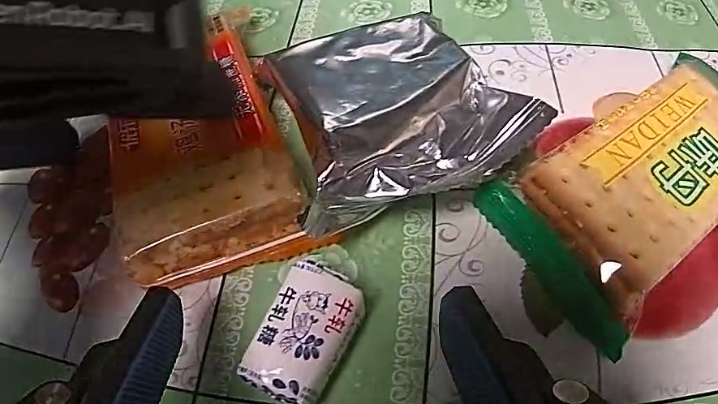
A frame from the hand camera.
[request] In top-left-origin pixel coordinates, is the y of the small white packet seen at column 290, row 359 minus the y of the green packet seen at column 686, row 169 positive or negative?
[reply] Positive.
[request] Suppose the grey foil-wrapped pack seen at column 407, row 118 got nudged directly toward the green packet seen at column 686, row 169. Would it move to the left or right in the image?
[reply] Right.
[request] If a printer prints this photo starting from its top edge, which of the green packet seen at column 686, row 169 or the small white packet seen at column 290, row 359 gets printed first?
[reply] The green packet.
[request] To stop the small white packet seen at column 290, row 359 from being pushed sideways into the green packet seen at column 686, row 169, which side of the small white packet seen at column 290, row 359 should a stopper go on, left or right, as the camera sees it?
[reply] Right.
